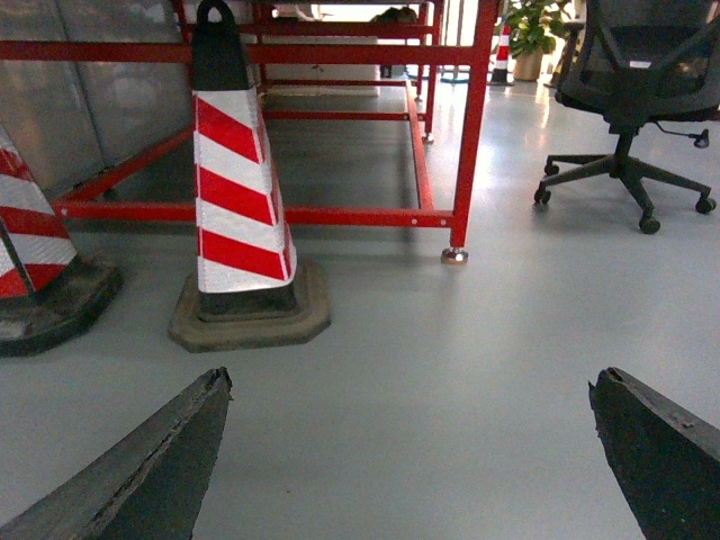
camera depth of the black office chair seen at (630, 90) ... 1386 mm
the spot at (294, 316) depth from viewpoint ... 1041 mm
straight-line distance the black office chair seen at (630, 90) to the spot at (698, 407) ... 1007 mm
